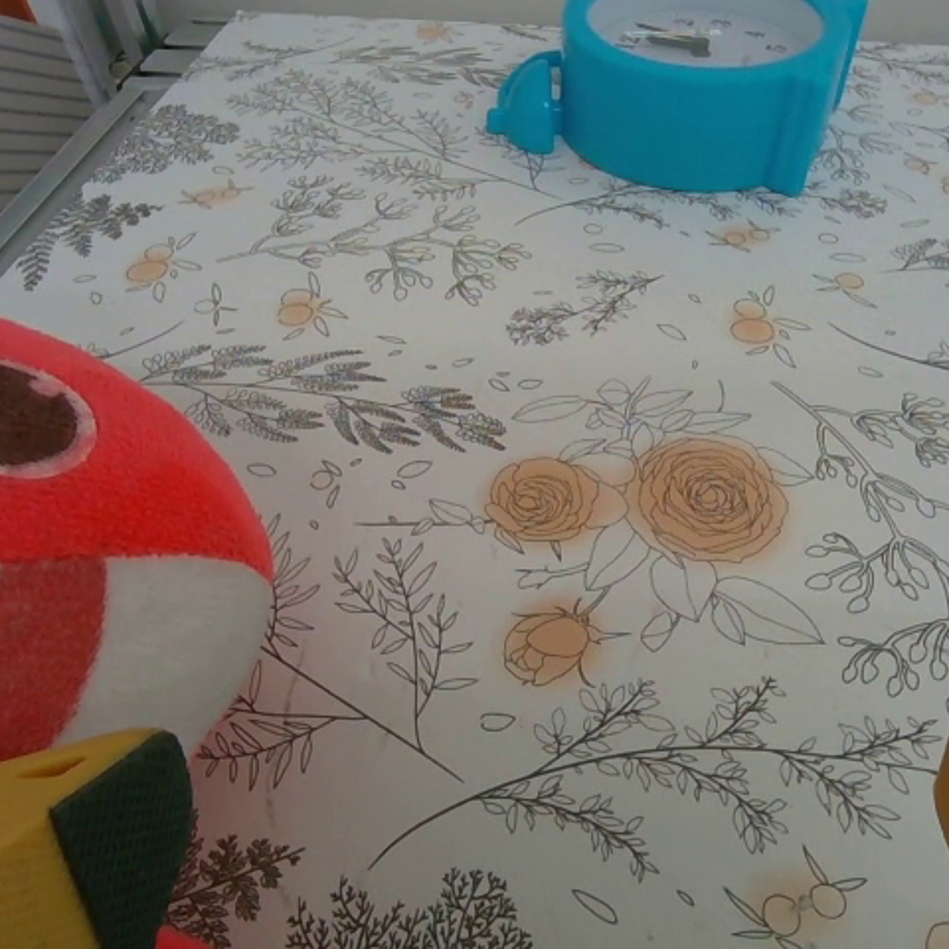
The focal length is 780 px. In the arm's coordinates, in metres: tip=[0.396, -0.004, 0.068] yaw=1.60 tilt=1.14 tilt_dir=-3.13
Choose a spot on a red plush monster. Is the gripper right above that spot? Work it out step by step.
Red plush monster: pixel (97, 552)
Going straight down, the gripper lands at: (554, 885)
Gap right in the picture ≈ -0.064 m
Gap up in the picture ≈ 0.028 m
Picture right, in the arm's axes = (cos(yaw), sin(yaw)) = (cos(1.60), sin(1.60)) = (-0.029, 1.000)
Picture up, in the arm's axes = (-sin(yaw), cos(yaw)) = (-1.000, -0.029)
Move = gap right × picture right + gap up × picture up = -0.064 × (-0.029, 1.000) + 0.028 × (-1.000, -0.029) = (-0.026, -0.065) m
New position = tip + move = (0.396, -0.004) + (-0.026, -0.065) = (0.370, -0.069) m
Distance to move = √((-0.026)² + (-0.065)²) = 0.070 m
Lined up (within 0.02 m)? 0.070 ≥ 0.02, so no
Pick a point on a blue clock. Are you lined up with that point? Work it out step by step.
Blue clock: pixel (681, 93)
Going straight down, the gripper lands at: (554, 885)
Gap right in the picture ≈ 0.045 m
Gap up in the picture ≈ 0.230 m
Picture right, in the arm's axes = (cos(yaw), sin(yaw)) = (cos(1.60), sin(1.60)) = (-0.029, 1.000)
Picture up, in the arm's axes = (-sin(yaw), cos(yaw)) = (-1.000, -0.029)
Move = gap right × picture right + gap up × picture up = 0.045 × (-0.029, 1.000) + 0.230 × (-1.000, -0.029) = (-0.231, 0.038) m
New position = tip + move = (0.396, -0.004) + (-0.231, 0.038) = (0.165, 0.034) m
Distance to move = √((-0.231)² + 0.038²) = 0.234 m
Lined up (within 0.02 m)? 0.234 ≥ 0.02, so no
